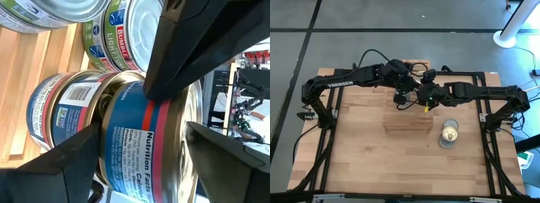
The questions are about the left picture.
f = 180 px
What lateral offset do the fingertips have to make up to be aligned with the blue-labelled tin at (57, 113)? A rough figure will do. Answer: Left: 6 cm.
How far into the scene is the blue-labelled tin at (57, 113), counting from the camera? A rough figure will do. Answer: About 13 cm.
